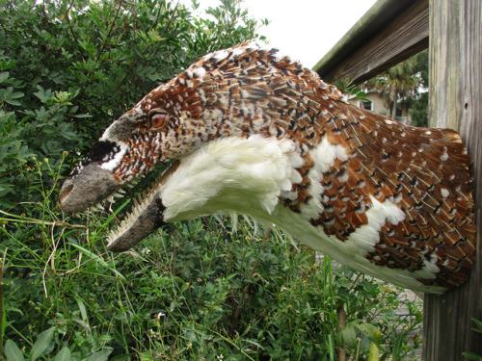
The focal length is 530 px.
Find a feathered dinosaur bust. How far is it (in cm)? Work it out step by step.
Position in the image: (289, 168)
Edges: (107, 128), (471, 212)
Span in the image = √((471 - 107)² + (212 - 128)²) = 374 px
Actual span ≈ 47.7 cm
Depth = focal length · actual span / span in the image = 530 · 47.7 / 374 = 67.6 cm
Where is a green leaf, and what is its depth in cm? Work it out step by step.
Position in the image: (97, 260)
Edges: (70, 243), (124, 277)
Span in the image = √((124 - 70)² + (277 - 243)²) = 64 px
Actual span ≈ 11.7 cm
Depth = focal length · actual span / span in the image = 530 · 11.7 / 64 = 96.9 cm
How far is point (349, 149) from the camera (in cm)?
67.5
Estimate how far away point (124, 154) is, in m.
0.705
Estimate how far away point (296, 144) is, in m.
0.661
